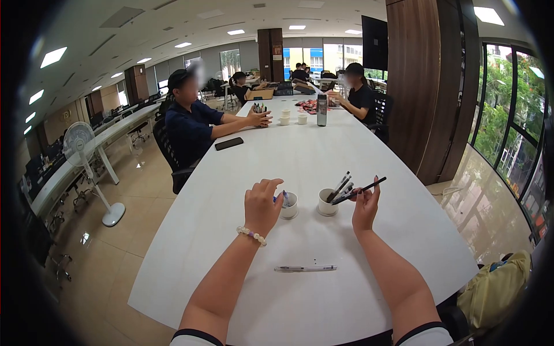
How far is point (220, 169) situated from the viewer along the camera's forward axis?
2.376 ft

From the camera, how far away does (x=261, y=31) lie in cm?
401.2

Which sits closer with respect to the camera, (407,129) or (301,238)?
(301,238)

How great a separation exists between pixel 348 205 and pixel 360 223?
0.16m

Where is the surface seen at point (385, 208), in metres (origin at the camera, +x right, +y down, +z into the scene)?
(0.297, 0.143, 0.455)

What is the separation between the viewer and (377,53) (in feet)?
5.92

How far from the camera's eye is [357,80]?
1445 mm

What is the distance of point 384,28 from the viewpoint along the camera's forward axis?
5.279 feet

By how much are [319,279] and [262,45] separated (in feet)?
18.20

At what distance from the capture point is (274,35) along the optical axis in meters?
4.03

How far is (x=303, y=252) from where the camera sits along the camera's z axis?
1.299ft

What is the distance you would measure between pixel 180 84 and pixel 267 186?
94.6 cm

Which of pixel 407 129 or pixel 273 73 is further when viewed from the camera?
pixel 273 73

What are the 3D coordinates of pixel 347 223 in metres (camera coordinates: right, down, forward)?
(0.178, 0.181, 0.470)

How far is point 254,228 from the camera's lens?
33.0 cm

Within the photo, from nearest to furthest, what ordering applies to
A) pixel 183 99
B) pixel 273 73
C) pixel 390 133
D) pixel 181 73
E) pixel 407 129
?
pixel 181 73 → pixel 183 99 → pixel 407 129 → pixel 390 133 → pixel 273 73

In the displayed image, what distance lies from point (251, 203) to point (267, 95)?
68.96 inches

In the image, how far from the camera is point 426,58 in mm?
945

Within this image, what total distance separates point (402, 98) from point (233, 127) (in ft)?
5.11

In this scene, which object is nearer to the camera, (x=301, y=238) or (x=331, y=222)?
(x=301, y=238)

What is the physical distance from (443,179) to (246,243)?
213.5cm

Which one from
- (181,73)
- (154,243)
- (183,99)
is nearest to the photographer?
(154,243)

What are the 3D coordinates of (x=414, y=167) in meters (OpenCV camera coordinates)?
(1.264, 0.067, 1.403)
